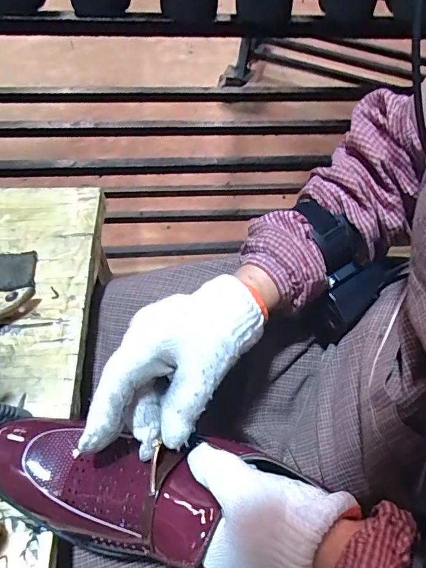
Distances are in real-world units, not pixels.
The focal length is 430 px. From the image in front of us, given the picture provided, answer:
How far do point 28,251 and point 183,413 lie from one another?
277mm

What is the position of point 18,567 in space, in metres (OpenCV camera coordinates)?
(-0.142, 0.208, 0.295)

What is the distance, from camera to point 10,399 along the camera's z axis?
0.37 meters

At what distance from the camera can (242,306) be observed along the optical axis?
0.32 m

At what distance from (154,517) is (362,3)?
0.67 meters

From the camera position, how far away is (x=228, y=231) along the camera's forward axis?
3.759 feet

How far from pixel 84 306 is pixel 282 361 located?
0.20m

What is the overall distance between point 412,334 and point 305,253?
0.334ft

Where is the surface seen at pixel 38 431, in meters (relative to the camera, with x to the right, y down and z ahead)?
(-0.132, 0.114, 0.319)

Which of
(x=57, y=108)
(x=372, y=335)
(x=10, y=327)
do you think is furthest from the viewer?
(x=57, y=108)

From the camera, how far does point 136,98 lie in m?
0.90

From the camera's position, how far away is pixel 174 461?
28.9 centimetres

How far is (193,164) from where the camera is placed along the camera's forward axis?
30.97 inches

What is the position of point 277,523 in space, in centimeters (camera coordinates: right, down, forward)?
(3.7, 13.8, 23.1)

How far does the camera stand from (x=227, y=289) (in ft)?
1.08

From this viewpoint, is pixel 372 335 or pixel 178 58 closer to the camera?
pixel 372 335

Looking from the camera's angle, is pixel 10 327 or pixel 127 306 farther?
pixel 127 306

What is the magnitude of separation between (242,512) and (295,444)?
0.15m

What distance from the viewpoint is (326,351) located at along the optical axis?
1.330 ft

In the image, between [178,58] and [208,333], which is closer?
[208,333]

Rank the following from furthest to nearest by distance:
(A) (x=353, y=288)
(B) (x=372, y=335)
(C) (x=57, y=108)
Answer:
(C) (x=57, y=108) > (A) (x=353, y=288) > (B) (x=372, y=335)

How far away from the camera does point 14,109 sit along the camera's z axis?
0.94m

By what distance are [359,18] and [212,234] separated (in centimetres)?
61.5
